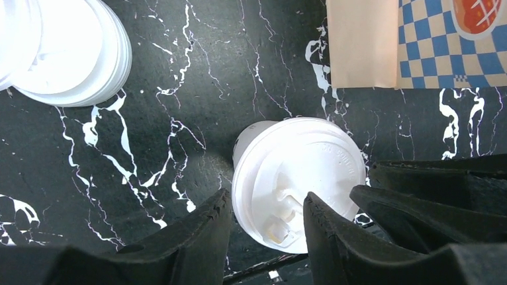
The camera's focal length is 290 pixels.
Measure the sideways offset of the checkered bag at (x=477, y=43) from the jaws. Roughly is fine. 11 centimetres to the right
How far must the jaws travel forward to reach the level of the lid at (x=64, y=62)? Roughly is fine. 10 centimetres
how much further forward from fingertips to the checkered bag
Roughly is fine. 6 centimetres
